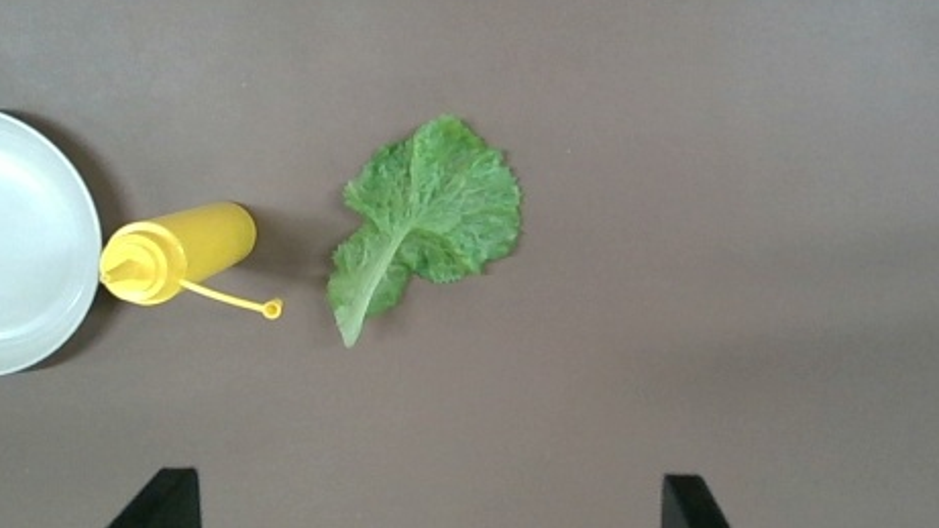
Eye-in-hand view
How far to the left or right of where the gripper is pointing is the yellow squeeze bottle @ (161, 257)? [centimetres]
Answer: left: 16.9 cm
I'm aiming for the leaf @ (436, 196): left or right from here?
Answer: left
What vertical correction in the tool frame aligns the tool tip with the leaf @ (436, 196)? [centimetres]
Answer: up: 2.0 cm
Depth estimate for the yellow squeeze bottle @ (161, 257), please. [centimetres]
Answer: 43.6 cm
